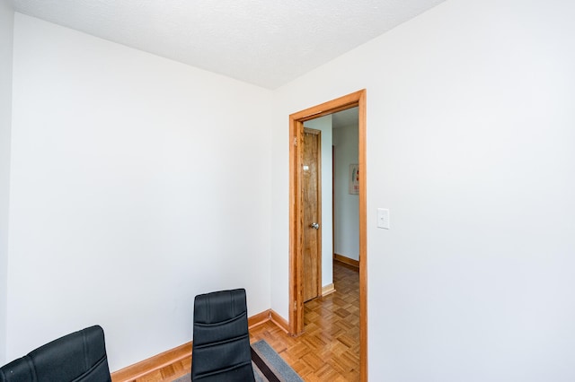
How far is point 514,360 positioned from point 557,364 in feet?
0.46

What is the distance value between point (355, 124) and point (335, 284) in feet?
9.09

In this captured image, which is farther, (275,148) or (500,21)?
(275,148)

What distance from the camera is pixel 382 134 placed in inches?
62.0

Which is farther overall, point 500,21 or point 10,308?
point 10,308

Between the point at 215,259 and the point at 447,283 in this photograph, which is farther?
the point at 215,259

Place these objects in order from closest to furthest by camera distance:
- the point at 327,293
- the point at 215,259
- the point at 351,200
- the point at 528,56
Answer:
the point at 528,56 < the point at 215,259 < the point at 327,293 < the point at 351,200

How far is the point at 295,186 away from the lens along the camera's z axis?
7.68ft

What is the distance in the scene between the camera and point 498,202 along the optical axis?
3.65 ft

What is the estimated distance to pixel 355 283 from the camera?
357 cm

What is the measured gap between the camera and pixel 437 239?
4.31 ft

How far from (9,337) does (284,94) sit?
2.75 metres

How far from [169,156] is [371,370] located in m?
2.25

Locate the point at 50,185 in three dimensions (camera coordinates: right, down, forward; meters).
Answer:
(-1.55, -0.04, 1.50)

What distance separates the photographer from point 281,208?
248 centimetres

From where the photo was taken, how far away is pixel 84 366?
1.14 m

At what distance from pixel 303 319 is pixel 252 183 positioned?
1559 mm

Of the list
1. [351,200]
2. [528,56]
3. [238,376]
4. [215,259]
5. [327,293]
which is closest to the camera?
[528,56]

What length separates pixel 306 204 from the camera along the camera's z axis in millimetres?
2982

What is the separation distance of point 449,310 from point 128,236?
7.21 ft

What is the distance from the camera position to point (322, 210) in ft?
10.4

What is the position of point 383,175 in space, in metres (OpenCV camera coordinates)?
(0.65, -0.11, 1.57)

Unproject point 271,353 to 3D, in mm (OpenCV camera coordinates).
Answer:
(-142, 1477, 2078)
